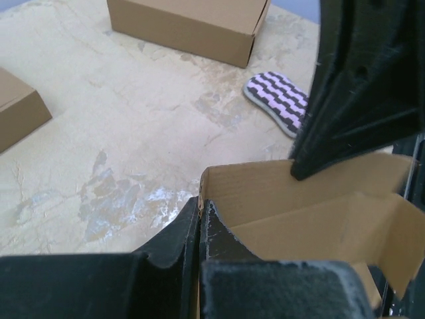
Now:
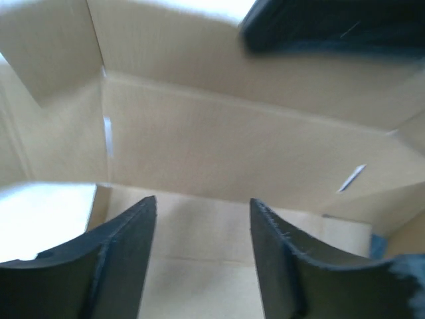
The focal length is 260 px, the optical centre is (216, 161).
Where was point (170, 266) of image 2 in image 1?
out of view
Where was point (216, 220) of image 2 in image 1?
hidden
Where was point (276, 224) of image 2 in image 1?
on the gripper
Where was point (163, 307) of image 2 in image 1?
out of view
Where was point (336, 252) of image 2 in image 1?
on the gripper
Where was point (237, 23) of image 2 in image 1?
[287, 155]
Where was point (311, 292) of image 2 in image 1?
on the gripper
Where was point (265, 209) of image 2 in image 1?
on the gripper
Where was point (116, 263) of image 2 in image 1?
on the gripper
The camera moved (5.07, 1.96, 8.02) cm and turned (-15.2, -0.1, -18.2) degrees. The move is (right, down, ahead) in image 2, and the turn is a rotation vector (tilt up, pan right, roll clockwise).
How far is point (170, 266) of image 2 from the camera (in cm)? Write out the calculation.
Match in image 1: out of view, so can't triangulate
Depth: about 20.7 cm
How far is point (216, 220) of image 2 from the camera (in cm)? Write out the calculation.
Match in image 1: hidden, so can't triangulate
Depth: about 22.5 cm
